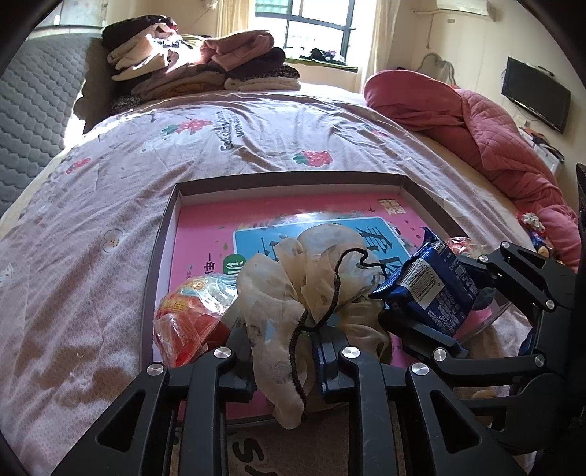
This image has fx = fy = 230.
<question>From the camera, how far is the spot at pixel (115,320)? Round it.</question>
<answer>13 cm</answer>
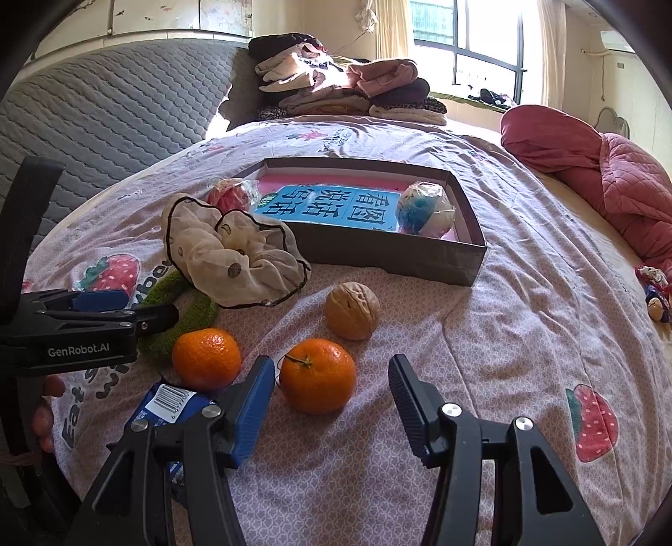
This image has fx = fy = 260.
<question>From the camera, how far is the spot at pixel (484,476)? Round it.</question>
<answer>9 cm</answer>
